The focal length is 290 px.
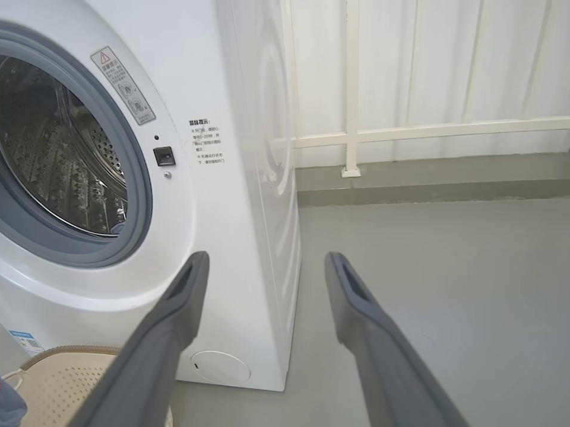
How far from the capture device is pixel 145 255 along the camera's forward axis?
0.408 meters

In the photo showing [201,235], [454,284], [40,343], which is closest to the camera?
[201,235]

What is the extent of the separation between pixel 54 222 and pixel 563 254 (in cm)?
115.8

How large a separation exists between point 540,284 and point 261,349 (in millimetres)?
667

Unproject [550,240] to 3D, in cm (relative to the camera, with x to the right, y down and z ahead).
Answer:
(71.5, 7.3, 81.6)

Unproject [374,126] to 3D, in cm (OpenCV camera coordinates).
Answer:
(31.8, -30.8, 105.6)

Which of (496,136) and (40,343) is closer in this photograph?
(40,343)

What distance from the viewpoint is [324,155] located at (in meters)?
1.167

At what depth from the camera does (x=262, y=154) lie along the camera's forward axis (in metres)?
0.369

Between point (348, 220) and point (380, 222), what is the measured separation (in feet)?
0.329

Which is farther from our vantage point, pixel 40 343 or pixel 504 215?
pixel 504 215

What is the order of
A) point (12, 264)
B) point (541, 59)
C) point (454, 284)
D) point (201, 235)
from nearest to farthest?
point (201, 235) → point (12, 264) → point (454, 284) → point (541, 59)

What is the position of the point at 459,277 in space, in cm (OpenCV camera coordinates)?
(42.8, 15.7, 74.3)

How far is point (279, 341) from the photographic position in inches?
18.86

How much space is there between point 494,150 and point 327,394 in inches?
41.93

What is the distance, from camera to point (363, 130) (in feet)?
3.481

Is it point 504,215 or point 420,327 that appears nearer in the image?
point 420,327

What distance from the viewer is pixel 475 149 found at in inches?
43.94

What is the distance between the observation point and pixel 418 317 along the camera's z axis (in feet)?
2.139

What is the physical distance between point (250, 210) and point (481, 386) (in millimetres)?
512

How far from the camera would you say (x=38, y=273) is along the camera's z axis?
1.495 ft

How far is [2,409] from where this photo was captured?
305 mm

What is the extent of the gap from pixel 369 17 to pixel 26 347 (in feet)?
4.067
